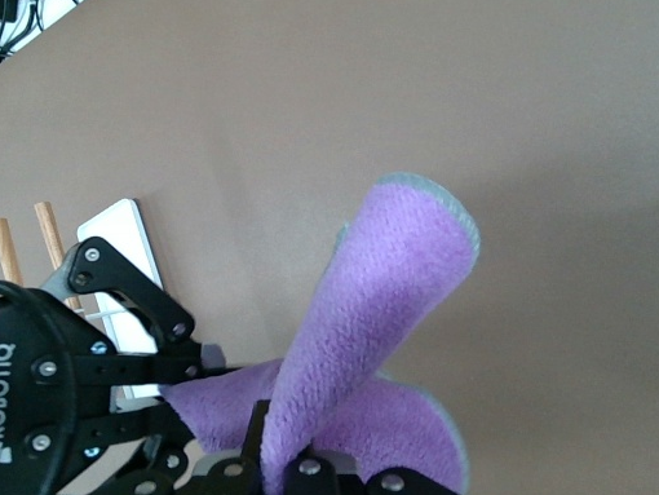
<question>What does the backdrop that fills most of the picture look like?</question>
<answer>It is a plain, smooth, brownish-beige surface with soft shadows.</answer>
<question>Looking at this photo, what's the depth of the towel at (x=380, y=306)? No need to be exact.</question>
<answer>Around 14 cm.</answer>
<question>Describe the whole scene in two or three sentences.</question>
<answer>A black robotic gripper reaches in from the lower left and holds a fuzzy purple cloth with a grey-green edge. Behind it are a white flat panel with rounded corners and two wooden rods, against a plain brownish background. Some dark cables show in the top left corner.</answer>
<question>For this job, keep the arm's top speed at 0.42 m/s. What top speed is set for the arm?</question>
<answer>0.42 m/s</answer>
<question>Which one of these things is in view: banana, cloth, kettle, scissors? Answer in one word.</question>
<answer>Cloth</answer>
<question>How far is the surface at (x=278, y=217) from where the picture was taken? No need to be exact.</question>
<answer>Around 50 cm.</answer>
<question>Is the point at (x=129, y=242) less than 42 cm out from the lens?</question>
<answer>No.</answer>
